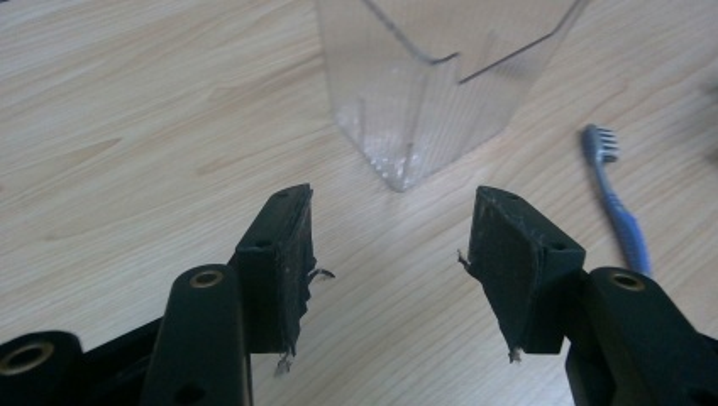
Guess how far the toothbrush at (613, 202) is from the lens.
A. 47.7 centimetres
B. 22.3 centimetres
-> B. 22.3 centimetres
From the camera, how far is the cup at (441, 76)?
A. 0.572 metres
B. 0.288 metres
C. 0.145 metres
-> C. 0.145 metres
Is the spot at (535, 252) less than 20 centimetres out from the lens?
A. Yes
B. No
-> A. Yes
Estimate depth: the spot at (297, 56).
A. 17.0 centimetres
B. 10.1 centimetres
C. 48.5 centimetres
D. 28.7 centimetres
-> D. 28.7 centimetres
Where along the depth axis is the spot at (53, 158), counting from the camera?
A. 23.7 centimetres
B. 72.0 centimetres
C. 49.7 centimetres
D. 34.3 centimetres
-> A. 23.7 centimetres
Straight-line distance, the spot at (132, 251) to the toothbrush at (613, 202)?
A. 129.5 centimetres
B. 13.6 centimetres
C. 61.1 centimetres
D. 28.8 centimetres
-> D. 28.8 centimetres
